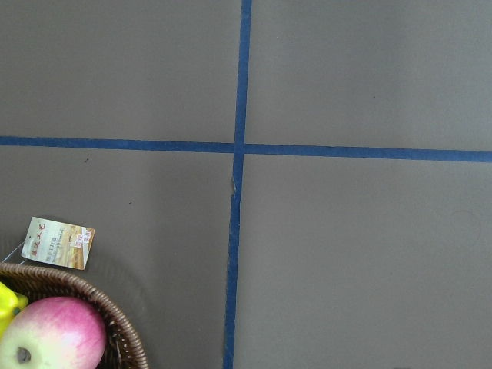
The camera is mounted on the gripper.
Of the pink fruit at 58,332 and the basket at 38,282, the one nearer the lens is the pink fruit.
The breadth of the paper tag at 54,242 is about 4.1 centimetres.
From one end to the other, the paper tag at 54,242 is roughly 7.0 centimetres.
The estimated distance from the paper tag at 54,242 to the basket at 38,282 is 4.1 centimetres.
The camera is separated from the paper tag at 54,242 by 36.0 centimetres.
